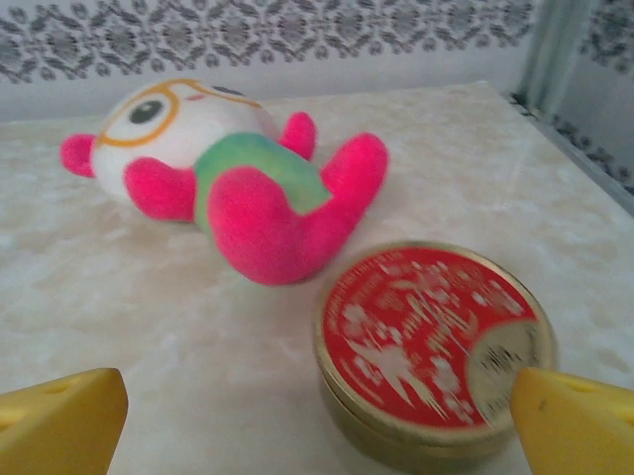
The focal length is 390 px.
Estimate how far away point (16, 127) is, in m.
0.42
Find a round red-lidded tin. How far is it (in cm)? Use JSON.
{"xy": [428, 331], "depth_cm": 15.9}
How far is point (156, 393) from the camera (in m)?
0.19
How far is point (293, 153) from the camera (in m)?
0.23
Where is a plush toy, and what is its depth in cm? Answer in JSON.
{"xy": [188, 150], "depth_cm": 22.5}
